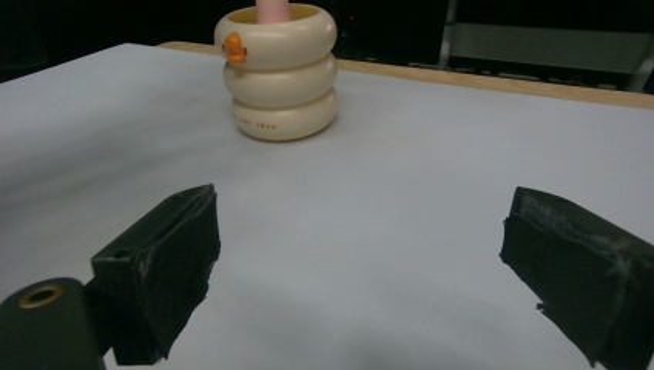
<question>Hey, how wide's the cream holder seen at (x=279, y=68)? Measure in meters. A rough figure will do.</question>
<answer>0.10 m</answer>
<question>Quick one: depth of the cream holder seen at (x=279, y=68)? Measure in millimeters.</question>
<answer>262 mm</answer>
